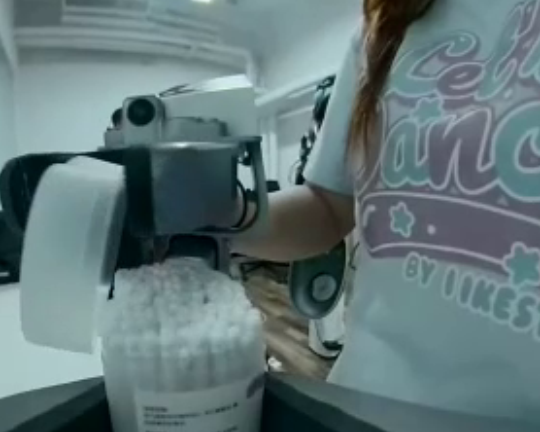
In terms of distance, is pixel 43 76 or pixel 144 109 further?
pixel 43 76

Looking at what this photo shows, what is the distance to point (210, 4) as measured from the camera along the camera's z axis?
2.969m

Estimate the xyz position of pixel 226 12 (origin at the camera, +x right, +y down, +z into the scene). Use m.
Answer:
(-0.391, -2.456, 3.170)

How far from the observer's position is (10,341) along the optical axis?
1.105 ft

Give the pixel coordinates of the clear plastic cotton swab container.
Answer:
(183, 392)

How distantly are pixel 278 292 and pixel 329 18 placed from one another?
2.818 meters

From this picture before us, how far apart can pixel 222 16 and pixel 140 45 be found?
43.11 inches

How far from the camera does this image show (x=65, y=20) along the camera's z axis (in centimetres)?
212.7

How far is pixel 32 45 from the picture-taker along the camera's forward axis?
2.169m

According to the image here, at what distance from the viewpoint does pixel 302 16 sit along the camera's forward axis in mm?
3125

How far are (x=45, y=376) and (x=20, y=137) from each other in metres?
3.103

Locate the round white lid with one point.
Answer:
[63, 253]

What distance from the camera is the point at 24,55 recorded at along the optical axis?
2.207 m

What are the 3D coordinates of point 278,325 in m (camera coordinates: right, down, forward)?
(0.088, 0.807, 2.141)

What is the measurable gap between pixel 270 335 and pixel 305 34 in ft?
10.211

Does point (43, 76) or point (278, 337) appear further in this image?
point (43, 76)

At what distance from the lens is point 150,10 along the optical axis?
8.087ft

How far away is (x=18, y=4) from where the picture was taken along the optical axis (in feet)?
6.169

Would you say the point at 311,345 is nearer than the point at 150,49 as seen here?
Yes
